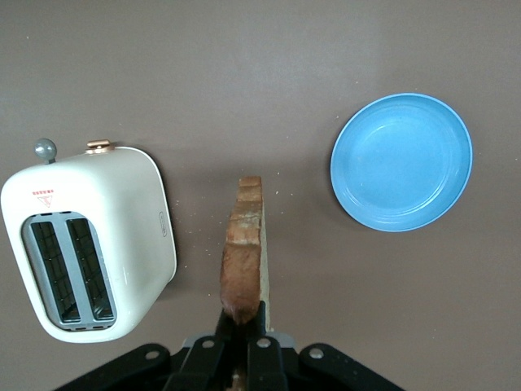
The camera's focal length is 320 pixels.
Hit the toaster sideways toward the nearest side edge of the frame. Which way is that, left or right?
left

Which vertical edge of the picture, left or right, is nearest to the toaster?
left

